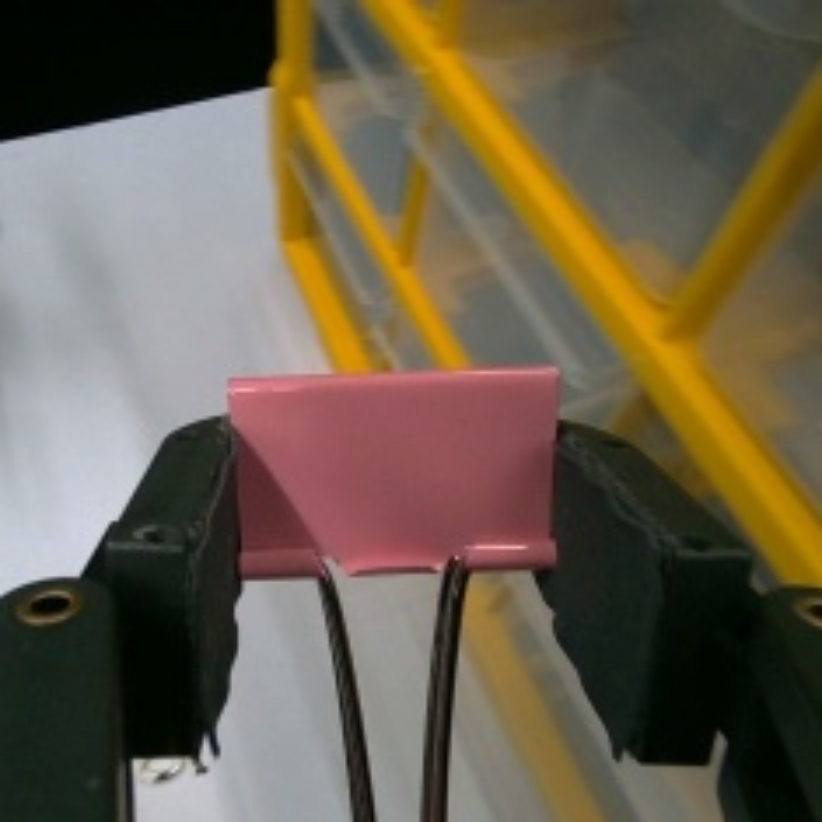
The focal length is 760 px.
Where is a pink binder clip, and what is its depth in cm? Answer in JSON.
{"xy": [393, 463], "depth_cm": 9.3}
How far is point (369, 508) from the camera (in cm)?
9.4
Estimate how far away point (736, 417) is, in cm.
16.6
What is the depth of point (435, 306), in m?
0.300
